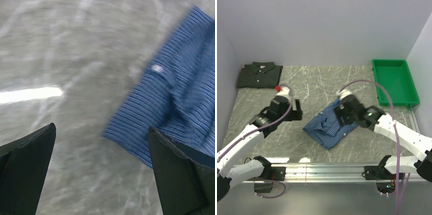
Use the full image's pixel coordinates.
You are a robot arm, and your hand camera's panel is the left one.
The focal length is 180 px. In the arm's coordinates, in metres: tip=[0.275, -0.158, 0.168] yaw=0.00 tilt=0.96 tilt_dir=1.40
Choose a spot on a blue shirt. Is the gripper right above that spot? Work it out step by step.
Blue shirt: pixel (189, 98)
Where the gripper would land: (83, 124)
Error right in the picture ≈ 0.171 m
Error up in the picture ≈ 0.045 m
Picture right, in the arm's axes = (cos(yaw), sin(yaw)) = (cos(0.00), sin(0.00)) = (1.000, 0.000)
Picture up, in the arm's axes = (-sin(yaw), cos(yaw)) = (0.000, 1.000)
Move = error right × picture right + error up × picture up = 0.171 × (1.000, 0.000) + 0.045 × (0.000, 1.000) = (0.171, 0.045) m
Goal = tip + move = (0.275, -0.158) + (0.171, 0.045) = (0.446, -0.113) m
Distance to move = √(0.171² + 0.045²) = 0.177 m
Lined up (within 0.02 m)? 0.177 ≥ 0.02, so no
